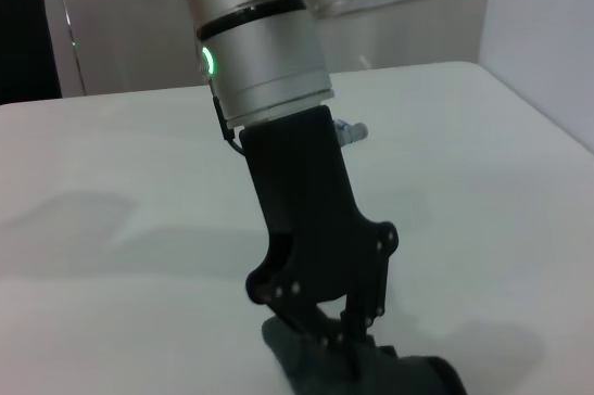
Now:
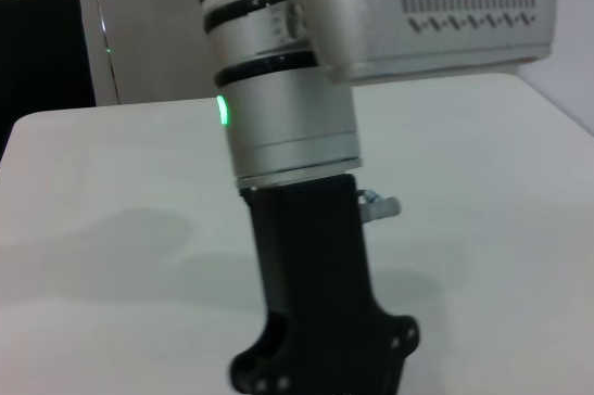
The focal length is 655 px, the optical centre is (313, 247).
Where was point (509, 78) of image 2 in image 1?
[469, 62]
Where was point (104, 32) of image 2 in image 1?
[69, 25]
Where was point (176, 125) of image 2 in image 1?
[144, 113]
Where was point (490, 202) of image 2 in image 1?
[451, 180]
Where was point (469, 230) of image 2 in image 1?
[431, 207]
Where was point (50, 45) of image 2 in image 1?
[14, 38]
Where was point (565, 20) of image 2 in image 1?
[520, 3]
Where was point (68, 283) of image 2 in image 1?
[42, 269]
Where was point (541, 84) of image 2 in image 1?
[499, 66]
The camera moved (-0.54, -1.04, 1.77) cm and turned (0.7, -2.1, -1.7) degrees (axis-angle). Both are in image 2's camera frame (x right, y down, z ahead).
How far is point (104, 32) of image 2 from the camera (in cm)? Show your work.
Same point in image 1: (69, 25)
Lens distortion: small
With the camera's turn undone = (69, 25) rotated by (-0.7, 2.1, 1.7) degrees = (103, 30)
Parallax in y = 30 − 32 = -2 px, too small to triangulate
Depth ≈ 175.3 cm
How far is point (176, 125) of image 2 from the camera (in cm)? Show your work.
Same point in image 1: (144, 113)
Lens distortion: small
With the camera's turn undone = (144, 113) rotated by (-0.7, 2.1, 1.7) degrees = (174, 118)
Parallax in y = 118 − 125 = -7 px, too small to triangulate
Depth ≈ 71.2 cm
